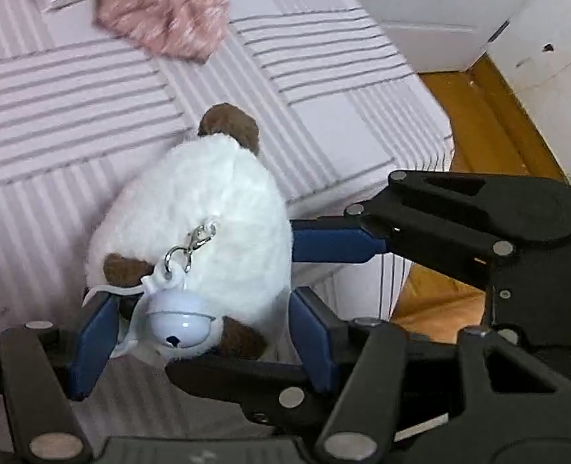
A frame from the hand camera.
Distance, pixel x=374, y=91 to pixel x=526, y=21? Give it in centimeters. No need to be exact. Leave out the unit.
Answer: 149
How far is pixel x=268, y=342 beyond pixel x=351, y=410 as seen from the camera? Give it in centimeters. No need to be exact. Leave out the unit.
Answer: 9
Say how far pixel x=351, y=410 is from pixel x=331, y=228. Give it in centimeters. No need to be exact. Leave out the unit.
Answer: 13
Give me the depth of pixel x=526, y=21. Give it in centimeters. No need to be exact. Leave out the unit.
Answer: 147
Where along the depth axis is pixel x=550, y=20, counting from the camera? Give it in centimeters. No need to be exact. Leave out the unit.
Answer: 141
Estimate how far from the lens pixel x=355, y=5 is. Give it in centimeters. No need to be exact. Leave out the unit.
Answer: 40
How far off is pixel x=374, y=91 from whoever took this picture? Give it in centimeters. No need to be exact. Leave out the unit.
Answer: 36
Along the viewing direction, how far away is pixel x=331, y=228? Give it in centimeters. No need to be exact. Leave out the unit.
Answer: 20
